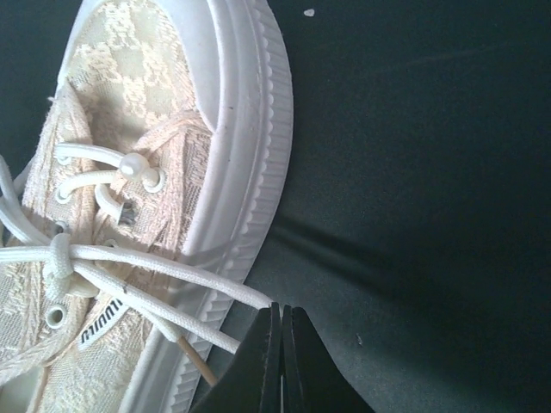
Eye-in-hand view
<question>How far does the knot at <60, 258> lie from the point of view of this shot in cm? Answer in a sentence.</question>
<answer>The camera is 11.3 centimeters from the knot at <60, 258>.</answer>
<question>How far does the spot at <197, 280> lie from the point of view of this shot in cm? Answer in a sentence.</question>
<answer>The camera is 11.0 centimeters from the spot at <197, 280>.</answer>
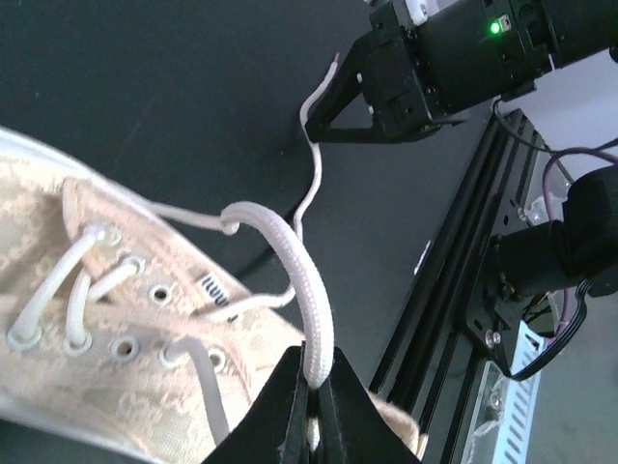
<question>How far does the spot at <47, 268> lie from the point of view of this shot in cm? Answer in a sentence.</question>
<answer>The camera is 14.2 centimeters from the spot at <47, 268>.</answer>
<question>How far does the spot at <178, 281> lie from the point of view of this shot in cm? Answer in a sentence.</question>
<answer>The camera is 15.5 centimeters from the spot at <178, 281>.</answer>
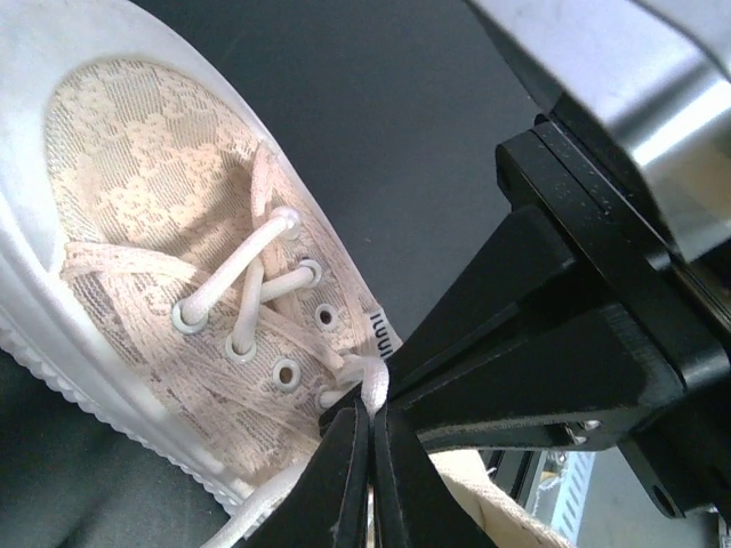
<question>How far does the spot at <308, 276> lie from the point of view of this shot in cm? Answer in a sentence.</question>
<answer>The camera is 13.5 centimeters from the spot at <308, 276>.</answer>
<question>How far does the spot at <32, 506> lie from the point of view of this shot in cm? Answer in a sentence.</question>
<answer>The camera is 11.8 centimeters from the spot at <32, 506>.</answer>
